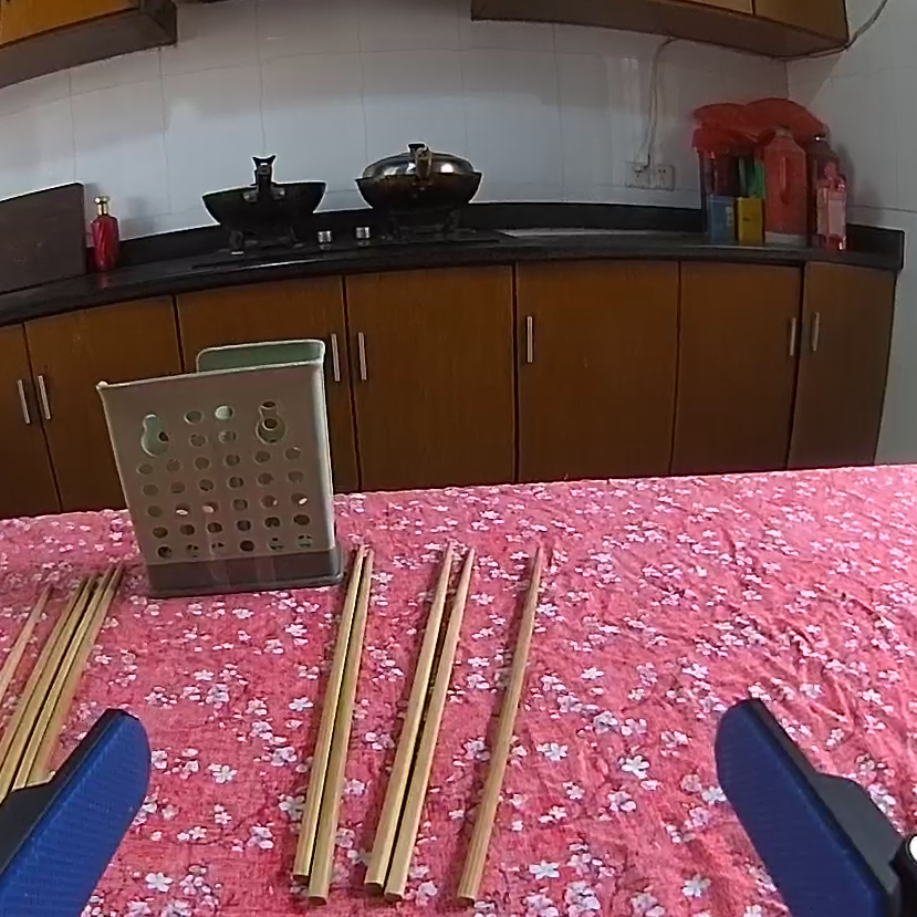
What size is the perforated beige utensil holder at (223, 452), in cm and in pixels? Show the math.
Physical size ≈ 15.4 cm
Opposite edges: (210, 349), (230, 591)
Size in pixels = √((230 − 210)² + (591 − 349)²) = 243 px
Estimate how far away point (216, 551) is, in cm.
41.1
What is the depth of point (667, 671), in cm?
33.0
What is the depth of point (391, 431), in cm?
158.0
